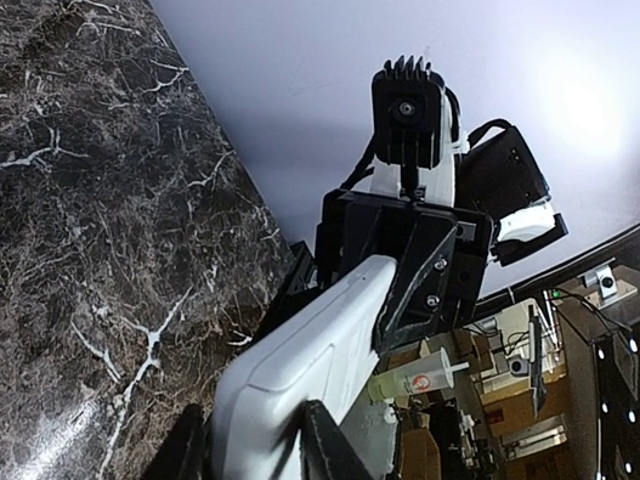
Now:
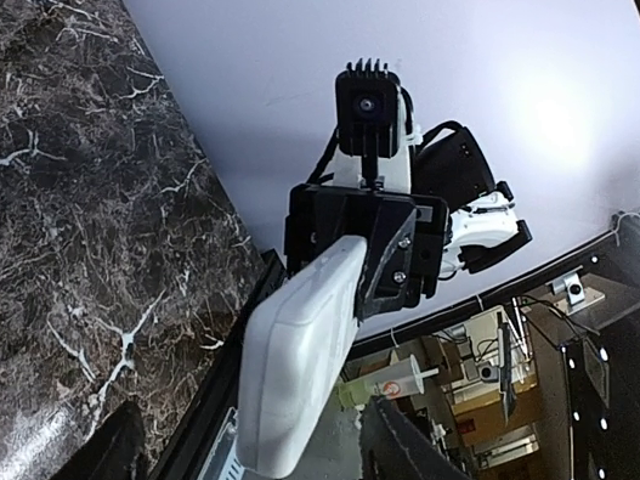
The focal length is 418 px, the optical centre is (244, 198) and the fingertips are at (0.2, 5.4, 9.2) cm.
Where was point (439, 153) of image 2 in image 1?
[486, 157]
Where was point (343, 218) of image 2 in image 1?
[374, 233]
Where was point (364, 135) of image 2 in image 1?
[403, 142]
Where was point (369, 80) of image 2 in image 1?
[410, 82]
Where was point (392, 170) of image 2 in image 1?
[435, 180]
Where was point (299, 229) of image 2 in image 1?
[330, 238]
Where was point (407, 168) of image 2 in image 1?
[451, 177]
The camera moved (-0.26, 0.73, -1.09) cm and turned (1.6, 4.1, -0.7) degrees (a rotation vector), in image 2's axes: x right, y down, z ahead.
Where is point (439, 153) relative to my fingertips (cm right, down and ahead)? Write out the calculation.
In image 1: (486, 157)
Lens distortion: too large to triangulate
Depth by eye ≈ 29.4 cm
Right of the camera ≈ 14.8 cm
Down from the camera ≈ -3.4 cm
From the fingertips = (right, down, depth) - fingertips = (14.8, -3.4, 29.4) - (0.2, 5.4, 9.2) = (14.6, -8.8, 20.2) cm
Between the fingers? no
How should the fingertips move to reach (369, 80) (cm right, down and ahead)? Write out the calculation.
In image 1: (410, 82)
Lens distortion: too large to triangulate
Depth by eye ≈ 20.7 cm
Right of the camera ≈ 6.6 cm
Down from the camera ≈ -6.2 cm
From the fingertips = (right, down, depth) - fingertips = (6.6, -6.2, 20.7) - (0.2, 5.4, 9.2) = (6.4, -11.6, 11.5) cm
Between the fingers? no
